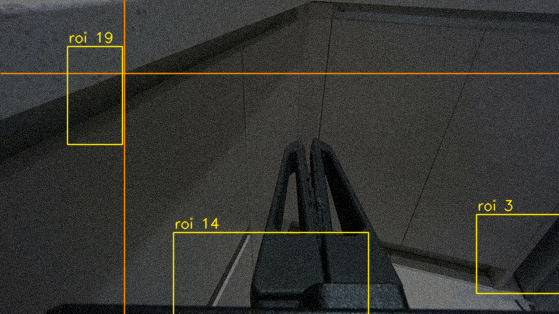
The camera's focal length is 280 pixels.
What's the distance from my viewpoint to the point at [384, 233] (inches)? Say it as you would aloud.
thirty-nine inches
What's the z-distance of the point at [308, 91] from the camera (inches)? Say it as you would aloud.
thirty inches
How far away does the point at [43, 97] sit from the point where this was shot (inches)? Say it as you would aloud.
five inches
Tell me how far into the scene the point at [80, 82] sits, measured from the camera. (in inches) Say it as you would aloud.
six inches
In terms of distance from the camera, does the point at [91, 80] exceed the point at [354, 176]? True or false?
false
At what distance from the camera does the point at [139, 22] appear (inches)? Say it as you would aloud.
seven inches
